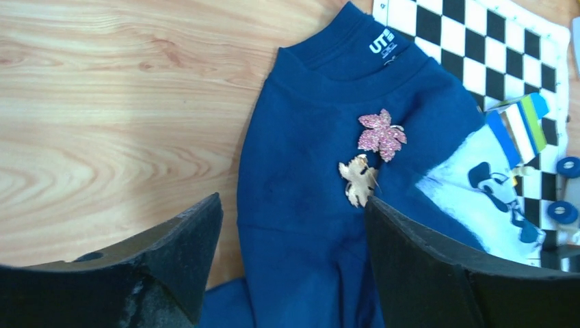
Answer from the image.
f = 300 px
How far back from the lens is the pale gold leaf? Answer 'n/a' if you can't see it.
24.1 cm

Tell me how much more distant the spot at 361,227 is than the spot at 94,106.
4.5 cm

